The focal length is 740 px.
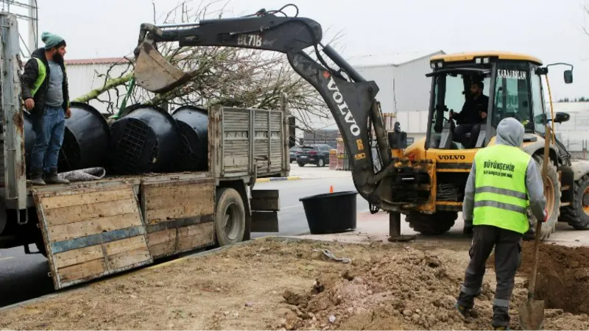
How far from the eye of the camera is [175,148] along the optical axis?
10727 mm

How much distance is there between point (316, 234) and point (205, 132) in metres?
3.06

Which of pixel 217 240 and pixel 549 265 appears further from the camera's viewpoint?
pixel 217 240

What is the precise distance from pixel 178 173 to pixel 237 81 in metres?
5.09

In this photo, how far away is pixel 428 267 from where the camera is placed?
295 inches

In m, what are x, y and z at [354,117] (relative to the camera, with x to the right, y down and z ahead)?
(0.94, -0.76, 11.60)

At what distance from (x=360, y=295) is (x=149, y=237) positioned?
344cm

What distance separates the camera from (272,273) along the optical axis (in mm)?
8586

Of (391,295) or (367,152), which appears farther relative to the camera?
(367,152)

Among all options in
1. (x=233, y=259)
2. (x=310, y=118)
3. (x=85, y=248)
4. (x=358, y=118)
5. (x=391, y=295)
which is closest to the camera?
(x=391, y=295)

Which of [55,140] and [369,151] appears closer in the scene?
[55,140]

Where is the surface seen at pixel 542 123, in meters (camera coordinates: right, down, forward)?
(4.19, -0.71, 12.48)

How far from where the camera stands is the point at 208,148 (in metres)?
10.6

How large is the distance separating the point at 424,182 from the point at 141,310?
6.10 m

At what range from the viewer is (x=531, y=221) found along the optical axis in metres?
11.0

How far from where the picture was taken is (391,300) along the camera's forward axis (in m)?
6.29

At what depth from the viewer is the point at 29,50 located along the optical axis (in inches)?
852

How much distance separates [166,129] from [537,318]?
5.95 meters

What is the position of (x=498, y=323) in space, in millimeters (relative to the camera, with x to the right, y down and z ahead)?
(1700, 1319, 6176)

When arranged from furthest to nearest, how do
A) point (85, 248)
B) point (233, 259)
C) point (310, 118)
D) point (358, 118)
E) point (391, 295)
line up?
point (310, 118)
point (358, 118)
point (233, 259)
point (85, 248)
point (391, 295)

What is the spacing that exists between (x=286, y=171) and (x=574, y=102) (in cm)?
5818

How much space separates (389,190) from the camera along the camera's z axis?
467 inches

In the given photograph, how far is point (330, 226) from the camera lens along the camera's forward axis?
13.0m
